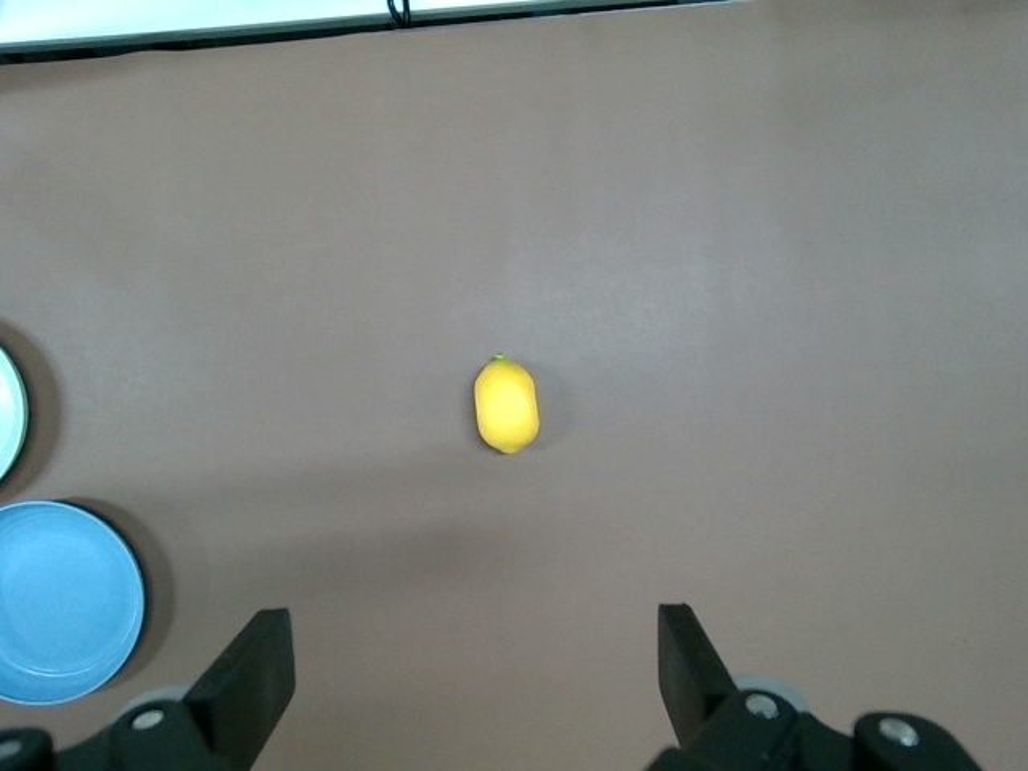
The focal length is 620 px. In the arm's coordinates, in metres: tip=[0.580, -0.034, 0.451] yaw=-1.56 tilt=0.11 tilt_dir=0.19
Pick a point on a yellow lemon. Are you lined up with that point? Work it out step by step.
Yellow lemon: pixel (505, 386)
Spot straight below the gripper: (511, 448)
Offset right in the picture ≈ -0.005 m
Offset up in the picture ≈ 0.059 m
Picture right, in the arm's axes = (cos(yaw), sin(yaw)) = (cos(-1.56), sin(-1.56)) = (0.011, -1.000)
Picture up, in the arm's axes = (-sin(yaw), cos(yaw)) = (1.000, 0.011)
Move = offset right · picture right + offset up · picture up = -0.005 · (0.011, -1.000) + 0.059 · (1.000, 0.011) = (0.059, 0.006) m
Goal = tip + move = (0.580, -0.034) + (0.059, 0.006) = (0.639, -0.028) m
Distance to move = √(0.059² + 0.006²) = 0.059 m
Lined up (within 0.02 m)? 0.059 ≥ 0.02, so no
